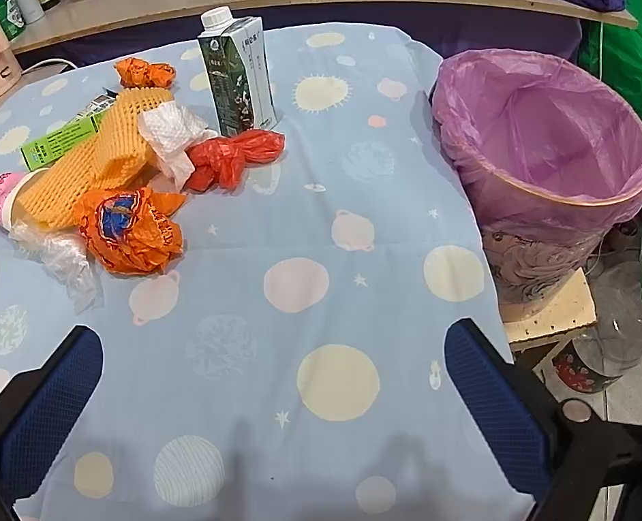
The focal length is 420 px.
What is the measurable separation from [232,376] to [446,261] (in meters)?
0.177

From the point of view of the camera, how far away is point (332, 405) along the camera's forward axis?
254 mm

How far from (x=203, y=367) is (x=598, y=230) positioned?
0.357m

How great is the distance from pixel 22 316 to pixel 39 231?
0.079m

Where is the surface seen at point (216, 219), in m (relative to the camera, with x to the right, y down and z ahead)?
(-0.089, -0.034, 0.348)

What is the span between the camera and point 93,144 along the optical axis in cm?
35.8

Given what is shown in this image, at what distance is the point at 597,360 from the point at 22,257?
0.990 metres

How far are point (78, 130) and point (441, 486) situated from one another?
0.449 meters

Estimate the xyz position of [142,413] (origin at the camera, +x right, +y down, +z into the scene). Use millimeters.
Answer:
(-117, 108, 254)

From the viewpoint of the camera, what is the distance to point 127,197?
299 mm

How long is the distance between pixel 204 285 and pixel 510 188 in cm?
25.7

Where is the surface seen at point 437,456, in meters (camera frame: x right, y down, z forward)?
(0.073, 0.121, 0.230)

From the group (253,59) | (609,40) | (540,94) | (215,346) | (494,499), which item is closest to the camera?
(494,499)

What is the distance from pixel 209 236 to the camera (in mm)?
339

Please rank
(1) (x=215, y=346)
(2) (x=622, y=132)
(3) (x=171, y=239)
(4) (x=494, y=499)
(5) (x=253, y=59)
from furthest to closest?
(2) (x=622, y=132), (5) (x=253, y=59), (3) (x=171, y=239), (1) (x=215, y=346), (4) (x=494, y=499)

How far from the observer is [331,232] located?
33.3cm

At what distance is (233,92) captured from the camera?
354 millimetres

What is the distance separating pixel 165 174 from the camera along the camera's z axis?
34.5 centimetres

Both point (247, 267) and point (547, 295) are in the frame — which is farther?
point (547, 295)

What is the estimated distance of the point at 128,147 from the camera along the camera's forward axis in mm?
308

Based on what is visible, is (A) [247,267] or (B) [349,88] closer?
(A) [247,267]

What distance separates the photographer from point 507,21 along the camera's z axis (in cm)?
62.1

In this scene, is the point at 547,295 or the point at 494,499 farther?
the point at 547,295
